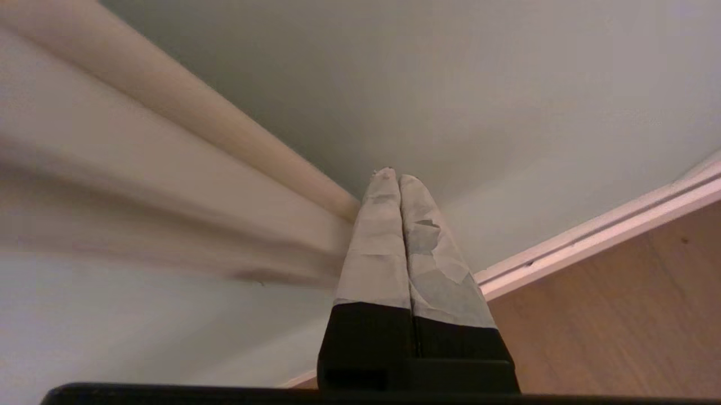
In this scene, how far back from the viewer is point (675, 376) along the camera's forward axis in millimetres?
644

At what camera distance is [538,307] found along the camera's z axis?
0.733 metres

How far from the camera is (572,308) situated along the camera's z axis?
720 mm

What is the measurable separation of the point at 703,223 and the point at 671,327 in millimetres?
222

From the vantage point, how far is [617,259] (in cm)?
73.2

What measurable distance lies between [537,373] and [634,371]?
0.555 ft

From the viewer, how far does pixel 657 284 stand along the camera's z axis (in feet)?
2.301

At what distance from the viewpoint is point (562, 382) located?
2.240 feet

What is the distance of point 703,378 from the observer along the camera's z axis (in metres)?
0.634

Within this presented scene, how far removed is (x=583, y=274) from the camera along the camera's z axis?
28.97 inches

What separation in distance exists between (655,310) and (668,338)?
0.050m

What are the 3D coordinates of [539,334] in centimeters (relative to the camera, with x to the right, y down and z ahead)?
(35.5, 26.0, 71.7)

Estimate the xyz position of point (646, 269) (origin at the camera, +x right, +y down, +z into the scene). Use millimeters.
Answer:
(568, 130, 714)

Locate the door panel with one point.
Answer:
(450,84)
